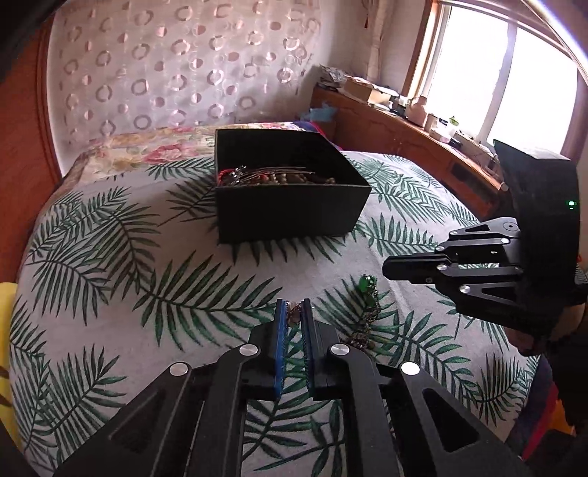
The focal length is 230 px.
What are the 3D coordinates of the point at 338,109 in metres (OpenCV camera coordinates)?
(0.387, -1.220, 1.655)

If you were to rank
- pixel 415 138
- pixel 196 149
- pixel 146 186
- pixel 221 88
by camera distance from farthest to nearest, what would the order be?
pixel 221 88
pixel 415 138
pixel 196 149
pixel 146 186

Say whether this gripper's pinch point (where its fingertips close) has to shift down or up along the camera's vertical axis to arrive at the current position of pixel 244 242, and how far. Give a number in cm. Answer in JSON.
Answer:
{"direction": "up", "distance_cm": 4.1}

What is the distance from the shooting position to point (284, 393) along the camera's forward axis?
0.115m

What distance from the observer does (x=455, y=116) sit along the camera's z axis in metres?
1.090

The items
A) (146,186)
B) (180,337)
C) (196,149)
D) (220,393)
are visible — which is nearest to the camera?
(220,393)

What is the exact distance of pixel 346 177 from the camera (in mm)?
211

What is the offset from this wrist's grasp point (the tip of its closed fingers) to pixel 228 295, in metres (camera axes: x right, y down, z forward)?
(-0.046, -0.002, 0.023)

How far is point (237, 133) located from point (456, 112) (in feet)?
6.209

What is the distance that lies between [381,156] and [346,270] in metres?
0.327

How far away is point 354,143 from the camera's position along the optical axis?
5.375ft

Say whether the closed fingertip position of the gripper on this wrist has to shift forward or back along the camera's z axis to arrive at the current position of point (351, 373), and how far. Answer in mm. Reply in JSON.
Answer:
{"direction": "back", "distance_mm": 65}

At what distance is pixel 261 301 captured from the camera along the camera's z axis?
0.155m

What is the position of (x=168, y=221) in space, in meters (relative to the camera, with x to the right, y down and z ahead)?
(-0.119, -0.027, 0.190)

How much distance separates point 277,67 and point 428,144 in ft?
4.671

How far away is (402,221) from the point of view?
0.258 m

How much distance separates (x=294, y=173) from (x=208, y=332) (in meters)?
0.175

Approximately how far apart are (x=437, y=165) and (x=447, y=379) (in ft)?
4.445

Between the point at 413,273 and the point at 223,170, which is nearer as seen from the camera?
the point at 413,273

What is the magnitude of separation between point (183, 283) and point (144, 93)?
1.968 metres

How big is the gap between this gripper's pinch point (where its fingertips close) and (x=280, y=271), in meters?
0.050

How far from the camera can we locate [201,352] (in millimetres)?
122

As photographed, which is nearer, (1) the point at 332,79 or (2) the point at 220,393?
(2) the point at 220,393

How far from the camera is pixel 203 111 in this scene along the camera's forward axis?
1.567 metres

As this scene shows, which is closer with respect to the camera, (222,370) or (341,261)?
(222,370)

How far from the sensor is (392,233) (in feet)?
0.775

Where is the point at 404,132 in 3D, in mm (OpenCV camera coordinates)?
(727, -775, 1211)
